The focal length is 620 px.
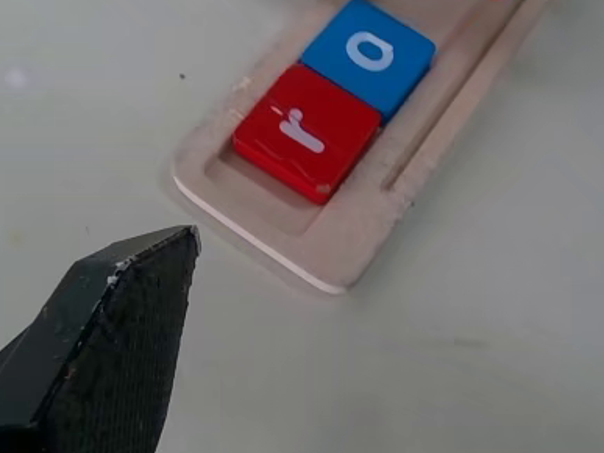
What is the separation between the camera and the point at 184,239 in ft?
0.328

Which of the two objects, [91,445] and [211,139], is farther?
[211,139]

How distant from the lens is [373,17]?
18.5 centimetres

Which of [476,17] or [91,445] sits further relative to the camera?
[476,17]

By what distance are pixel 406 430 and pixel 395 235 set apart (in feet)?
0.170

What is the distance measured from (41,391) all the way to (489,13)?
0.593 feet

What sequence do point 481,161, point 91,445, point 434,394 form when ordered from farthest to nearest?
point 481,161 → point 434,394 → point 91,445

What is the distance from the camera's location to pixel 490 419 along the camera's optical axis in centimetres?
14.6

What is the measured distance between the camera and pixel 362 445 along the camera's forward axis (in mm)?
144

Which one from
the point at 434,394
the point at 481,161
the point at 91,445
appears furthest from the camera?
the point at 481,161

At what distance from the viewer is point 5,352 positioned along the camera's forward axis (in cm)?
6.8

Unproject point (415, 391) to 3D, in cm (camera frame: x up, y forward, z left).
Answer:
(-4.0, 15.0, -2.8)

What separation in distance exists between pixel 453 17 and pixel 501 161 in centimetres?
5.3

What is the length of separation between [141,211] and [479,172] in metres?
0.096

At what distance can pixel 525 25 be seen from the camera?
0.193m

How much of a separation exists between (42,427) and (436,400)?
108 millimetres

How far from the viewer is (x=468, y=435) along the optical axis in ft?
0.474

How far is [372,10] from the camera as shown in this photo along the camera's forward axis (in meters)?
0.186

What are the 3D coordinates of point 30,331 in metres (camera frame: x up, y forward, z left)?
(-0.011, 0.070, 0.029)

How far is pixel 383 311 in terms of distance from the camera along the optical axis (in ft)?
0.525

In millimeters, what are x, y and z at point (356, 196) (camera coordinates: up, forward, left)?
(8, 169, -15)

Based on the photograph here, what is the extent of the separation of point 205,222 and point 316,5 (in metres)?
0.079

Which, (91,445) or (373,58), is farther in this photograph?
(373,58)
